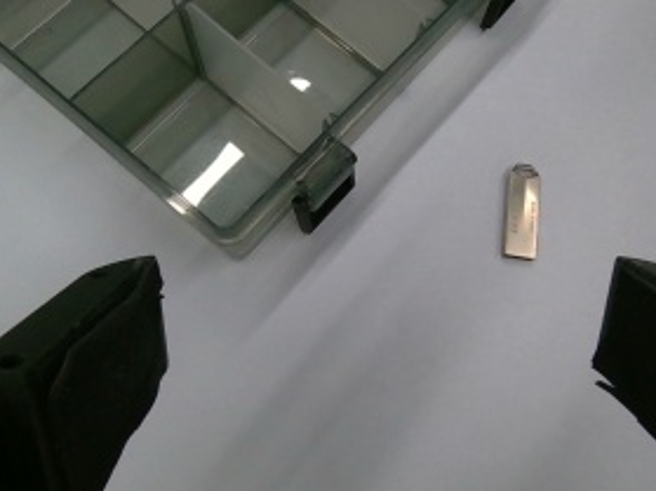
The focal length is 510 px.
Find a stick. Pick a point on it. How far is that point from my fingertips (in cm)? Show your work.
Where the fingertips would meet: pixel (396, 291), depth ≈ 11.2 cm
Stick: pixel (520, 212), depth ≈ 19.9 cm
Forward = object depth − fingertip depth = 19.9 − 11.2 = 8.7 cm
Right of the fingertips ≈ 5.6 cm
Down from the fingertips ≈ -2.9 cm
Distance = √(forward² + right² + down²) = √(8.7² + 5.6² + (-2.9)²) = 10.7 cm
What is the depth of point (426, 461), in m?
0.18
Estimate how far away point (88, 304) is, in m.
0.07
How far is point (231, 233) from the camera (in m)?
0.15
